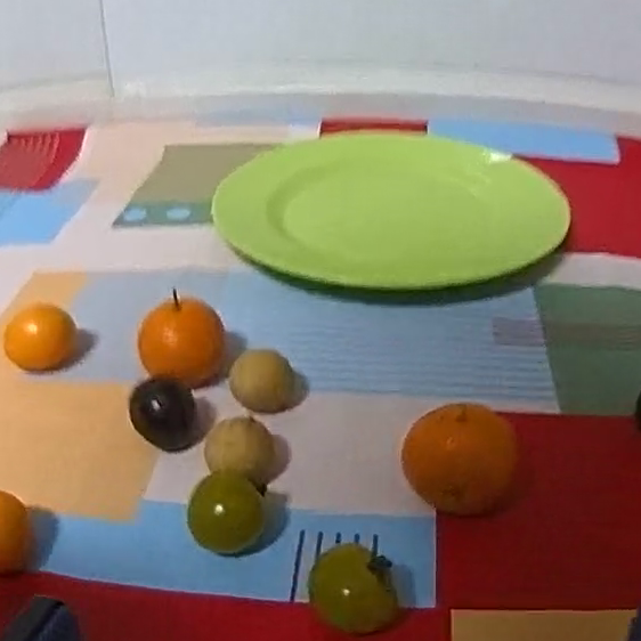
Q: will need to grip the green tomato-like fruit at (227,511), how wide is it
A. 3cm B. 1cm
A: A
Q: Check which of the green tomato-like fruit at (227,511) and the green plate at (391,212) is farther from the camera.
A. the green tomato-like fruit B. the green plate
A: B
